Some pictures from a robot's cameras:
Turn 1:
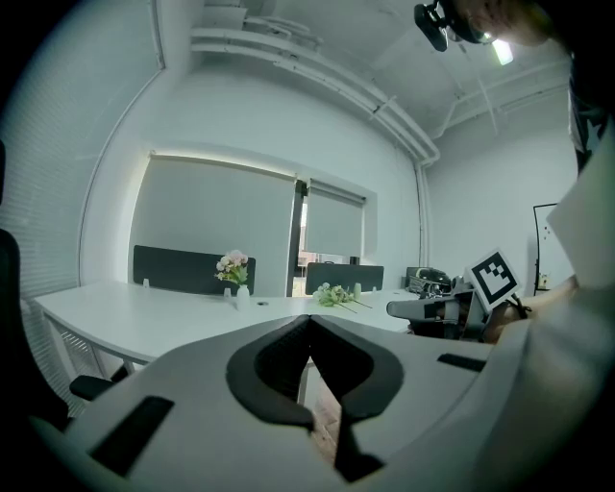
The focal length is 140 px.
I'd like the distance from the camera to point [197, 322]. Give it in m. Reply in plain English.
0.434 m or so.

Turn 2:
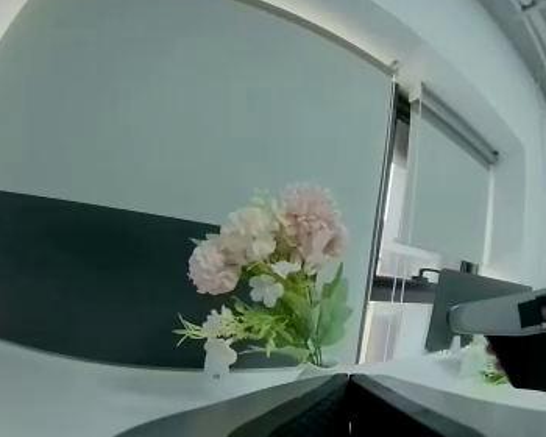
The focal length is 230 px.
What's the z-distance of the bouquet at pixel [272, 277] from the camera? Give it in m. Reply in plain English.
That's 0.171 m.

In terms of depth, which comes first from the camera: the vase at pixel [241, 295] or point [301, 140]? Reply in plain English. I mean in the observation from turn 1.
Looks like the vase at pixel [241, 295].

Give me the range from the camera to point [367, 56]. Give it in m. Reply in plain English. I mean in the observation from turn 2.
That's 0.711 m.

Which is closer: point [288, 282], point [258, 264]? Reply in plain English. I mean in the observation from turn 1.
Point [258, 264] is closer.

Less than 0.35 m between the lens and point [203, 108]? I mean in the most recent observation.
no

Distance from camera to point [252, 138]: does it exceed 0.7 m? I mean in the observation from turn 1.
yes

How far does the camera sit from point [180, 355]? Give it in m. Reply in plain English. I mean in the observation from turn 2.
It's about 0.348 m away.

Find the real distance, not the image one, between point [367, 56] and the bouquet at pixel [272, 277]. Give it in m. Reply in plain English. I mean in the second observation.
They're about 0.866 m apart.

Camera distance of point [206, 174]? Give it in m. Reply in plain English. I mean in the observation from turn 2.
Looks like 0.550 m.

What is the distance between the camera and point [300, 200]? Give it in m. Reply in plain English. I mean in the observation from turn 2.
Around 0.191 m.

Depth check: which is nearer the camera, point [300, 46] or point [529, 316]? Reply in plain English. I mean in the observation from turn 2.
Point [529, 316] is nearer.

